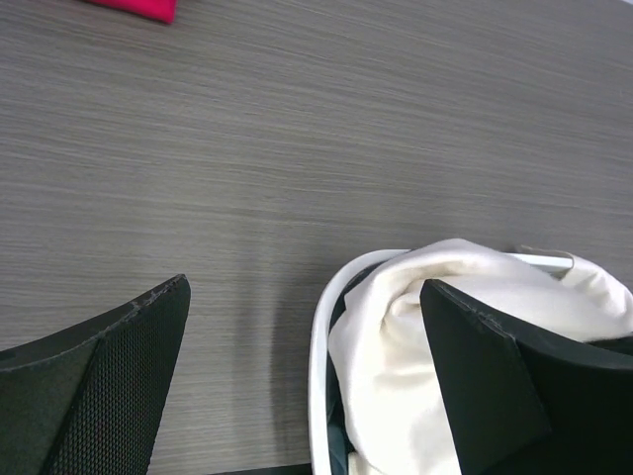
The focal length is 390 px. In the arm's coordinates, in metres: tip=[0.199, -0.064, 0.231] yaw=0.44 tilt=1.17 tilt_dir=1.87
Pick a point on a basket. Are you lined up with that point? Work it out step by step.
Basket: at (318, 346)
Where the gripper would land if lowered straight down: (234, 321)
Gap right in the image: about 0.051 m
Gap up in the image: about -0.023 m
Image right, in the arm's axes = (cos(yaw), sin(yaw)) = (cos(0.44), sin(0.44)) = (0.905, 0.426)
Image up, in the arm's axes = (-sin(yaw), cos(yaw)) = (-0.426, 0.905)
Move = gap right * image right + gap up * image up = 0.051 * (0.905, 0.426) + (-0.023) * (-0.426, 0.905) = (0.056, 0.001) m
Target = tip + move = (0.199, -0.064) + (0.056, 0.001) = (0.255, -0.063) m
Length of the move = sqrt(0.056^2 + 0.001^2) = 0.056 m
Lined up (within 0.02 m)? 0.056 >= 0.02, so no
